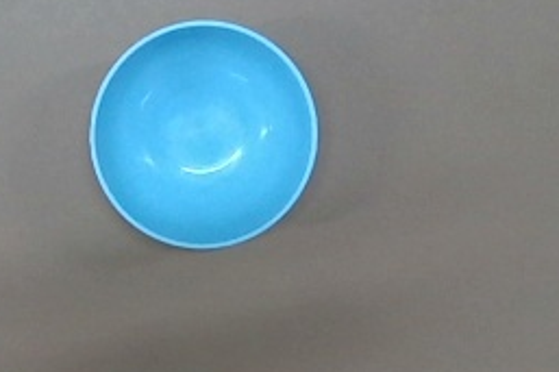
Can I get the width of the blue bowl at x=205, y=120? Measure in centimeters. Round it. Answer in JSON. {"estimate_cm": 14}
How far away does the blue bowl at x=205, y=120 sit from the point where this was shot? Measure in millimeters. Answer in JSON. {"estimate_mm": 540}
